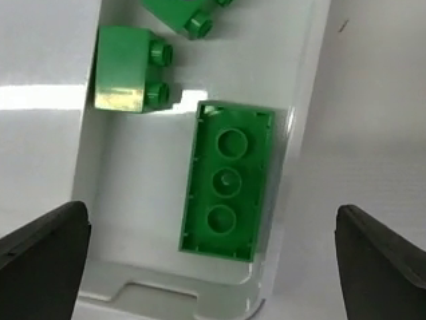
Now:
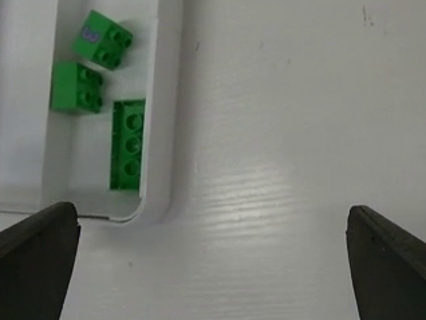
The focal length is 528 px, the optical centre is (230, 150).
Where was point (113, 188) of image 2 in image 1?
[186, 248]
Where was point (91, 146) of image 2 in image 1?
[142, 162]
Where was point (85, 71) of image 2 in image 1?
[160, 46]
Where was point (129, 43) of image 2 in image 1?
out of view
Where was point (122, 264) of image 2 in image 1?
out of view
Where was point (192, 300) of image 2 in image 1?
out of view
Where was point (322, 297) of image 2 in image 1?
out of view
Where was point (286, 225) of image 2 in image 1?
out of view
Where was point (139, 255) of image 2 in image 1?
out of view
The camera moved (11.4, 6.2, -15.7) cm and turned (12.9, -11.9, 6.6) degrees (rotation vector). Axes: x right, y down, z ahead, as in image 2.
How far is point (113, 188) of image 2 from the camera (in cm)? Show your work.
Same point in image 1: (186, 248)
Lens distortion: small
Without the rotation = (186, 248) rotated by (-12.9, 11.9, -6.6) degrees = (317, 378)
Shift in x = 317 - 113 = 204 px
Pixels from centre = 317 - 230 = 87 px
Depth = (focal length · move right - pixels from centre · move ahead) / shift = (528 · 11.4 - 87 · (-15.7)) / 204 = (6019.2 - (-1365.9)) / 204 = 7385.1 / 204 = 36.2 cm
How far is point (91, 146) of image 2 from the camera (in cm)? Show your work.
Same point in image 1: (142, 162)
Lens distortion: small
Without the rotation = (142, 162) rotated by (-12.9, 11.9, -6.6) degrees = (261, 287)
Shift in x = 261 - 91 = 170 px
Pixels from centre = 261 - 230 = 31 px
Depth = (focal length · move right - pixels from centre · move ahead) / shift = (528 · 11.4 - 31 · (-15.7)) / 170 = (6019.2 - (-486.7)) / 170 = 6505.9 / 170 = 38.3 cm
